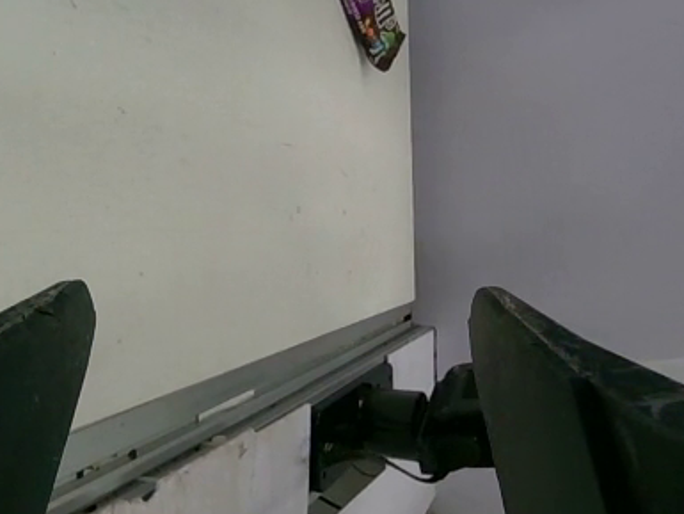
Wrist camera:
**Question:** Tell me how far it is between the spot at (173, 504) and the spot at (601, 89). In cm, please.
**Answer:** 68.2 cm

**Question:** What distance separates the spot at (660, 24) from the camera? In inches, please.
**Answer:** 31.6 in

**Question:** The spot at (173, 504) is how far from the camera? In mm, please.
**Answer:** 392 mm

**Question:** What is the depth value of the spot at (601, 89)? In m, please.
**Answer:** 0.830 m

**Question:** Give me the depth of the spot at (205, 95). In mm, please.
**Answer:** 424 mm

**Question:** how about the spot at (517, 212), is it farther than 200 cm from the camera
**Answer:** nope

